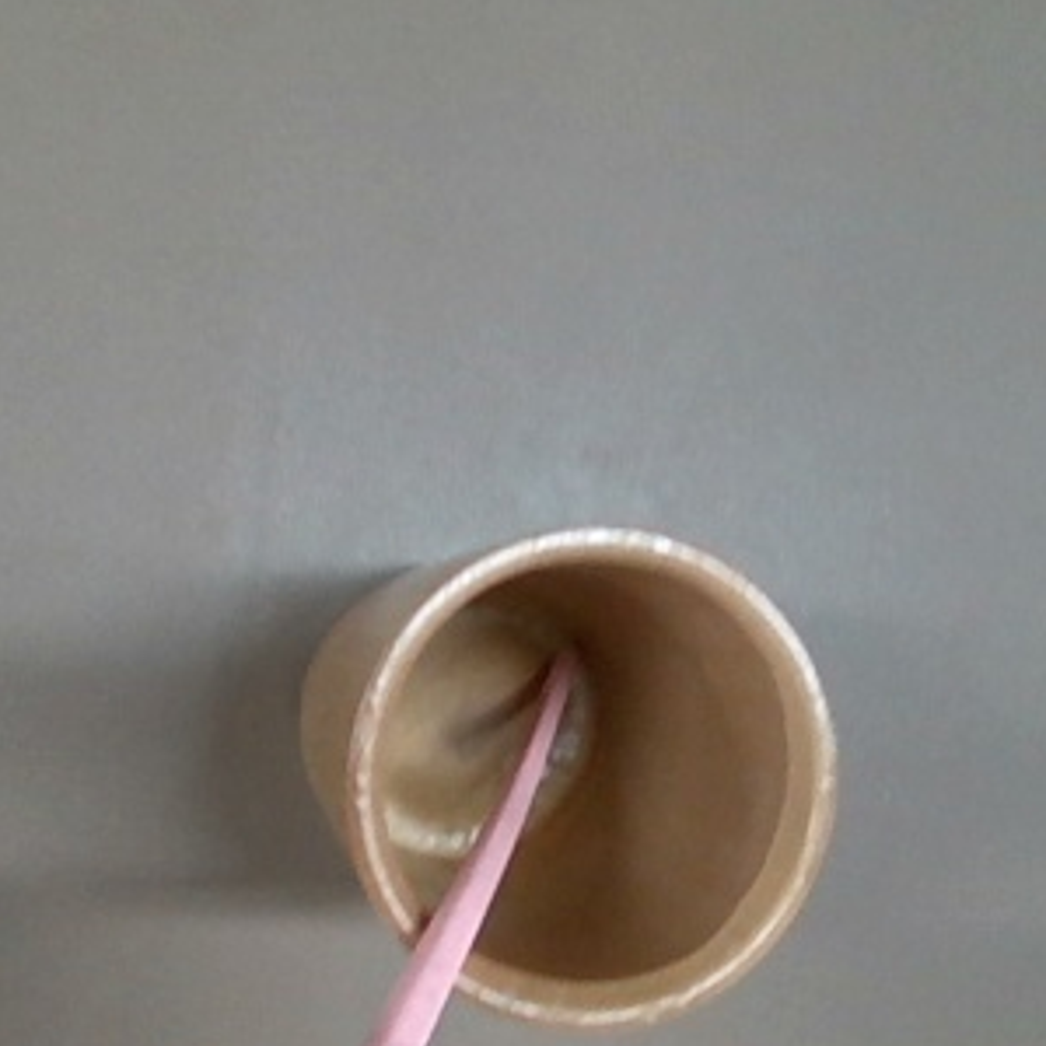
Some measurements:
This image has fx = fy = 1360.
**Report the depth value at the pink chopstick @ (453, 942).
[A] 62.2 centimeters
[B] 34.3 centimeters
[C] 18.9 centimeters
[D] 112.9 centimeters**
C

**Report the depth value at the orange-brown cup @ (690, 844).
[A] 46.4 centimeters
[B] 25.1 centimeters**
B

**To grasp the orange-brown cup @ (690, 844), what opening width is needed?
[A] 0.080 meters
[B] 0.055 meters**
A

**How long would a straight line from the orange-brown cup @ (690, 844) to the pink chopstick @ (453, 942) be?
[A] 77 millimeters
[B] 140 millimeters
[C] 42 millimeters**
A

